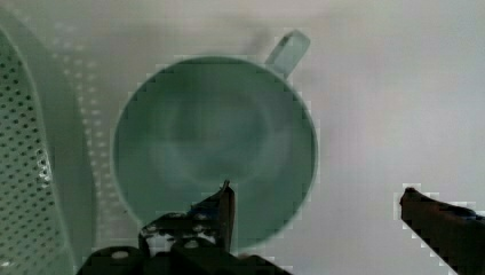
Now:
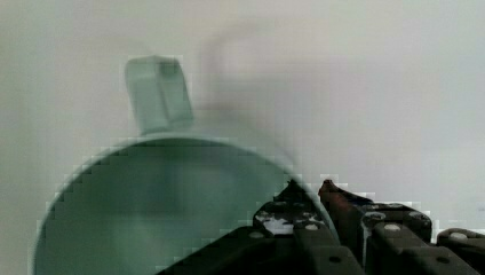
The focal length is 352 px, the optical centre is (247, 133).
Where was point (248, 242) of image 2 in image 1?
on the gripper
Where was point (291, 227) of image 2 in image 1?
on the gripper
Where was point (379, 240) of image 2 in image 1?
on the gripper
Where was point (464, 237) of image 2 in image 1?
on the gripper
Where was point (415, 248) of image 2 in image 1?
on the gripper
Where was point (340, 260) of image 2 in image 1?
on the gripper
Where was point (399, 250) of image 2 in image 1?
on the gripper
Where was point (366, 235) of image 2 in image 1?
on the gripper
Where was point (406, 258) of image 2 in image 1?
on the gripper
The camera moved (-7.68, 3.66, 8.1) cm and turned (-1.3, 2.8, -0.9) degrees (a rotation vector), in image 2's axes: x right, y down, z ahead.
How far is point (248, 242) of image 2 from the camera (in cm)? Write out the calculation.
Match in image 1: it moves with the camera, so can't triangulate
Depth: about 10.6 cm
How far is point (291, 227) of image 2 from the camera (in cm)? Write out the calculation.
Match in image 1: it moves with the camera, so can't triangulate
Depth: about 11.4 cm
